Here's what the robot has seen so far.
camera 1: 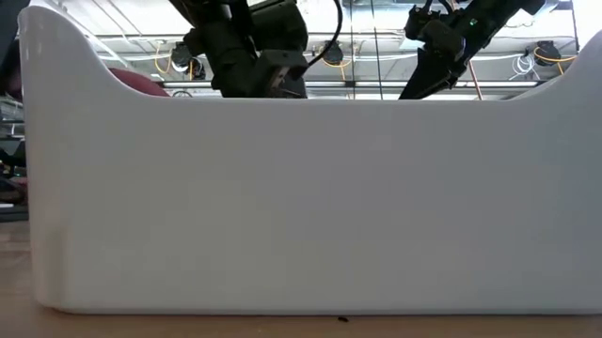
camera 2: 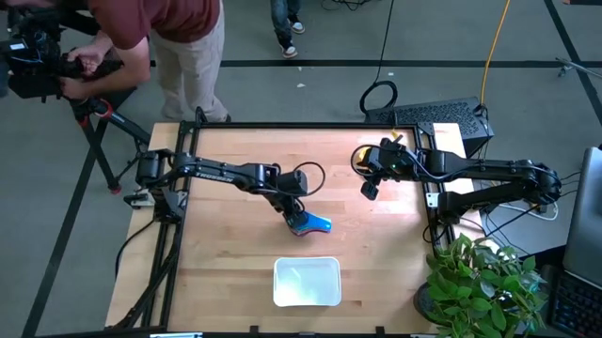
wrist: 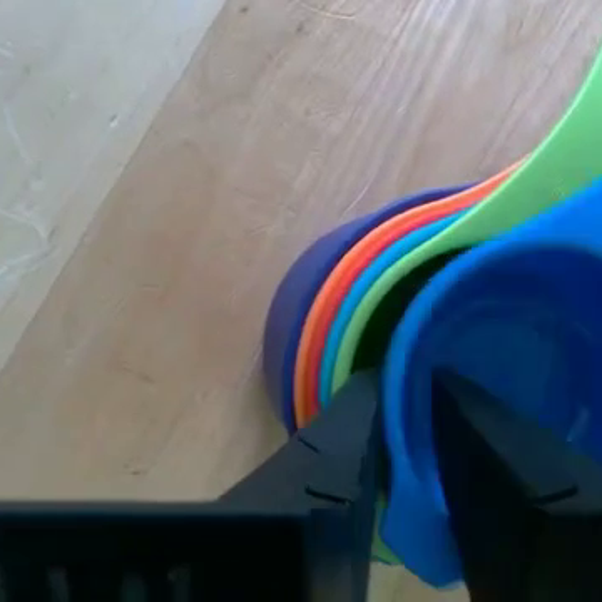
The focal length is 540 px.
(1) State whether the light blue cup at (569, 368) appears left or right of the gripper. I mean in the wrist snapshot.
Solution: Right.
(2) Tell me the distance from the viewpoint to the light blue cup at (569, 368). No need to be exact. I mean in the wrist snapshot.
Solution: 0.12 m.
